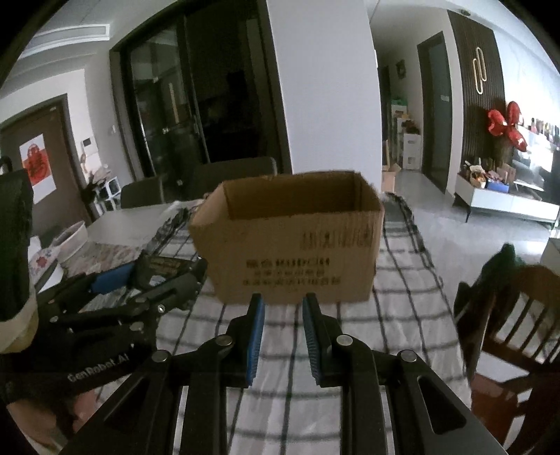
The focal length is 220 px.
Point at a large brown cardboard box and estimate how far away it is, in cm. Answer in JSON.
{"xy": [282, 237], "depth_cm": 23.6}
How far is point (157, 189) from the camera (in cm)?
81.1
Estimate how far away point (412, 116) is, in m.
2.656
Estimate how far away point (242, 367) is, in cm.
6.3
